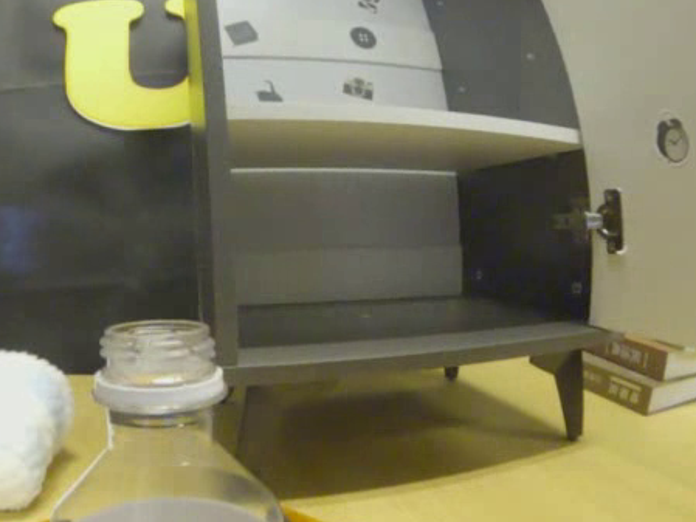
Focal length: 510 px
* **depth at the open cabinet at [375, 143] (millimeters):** 223
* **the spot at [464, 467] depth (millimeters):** 218
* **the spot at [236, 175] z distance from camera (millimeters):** 282
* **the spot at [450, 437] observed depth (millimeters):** 252
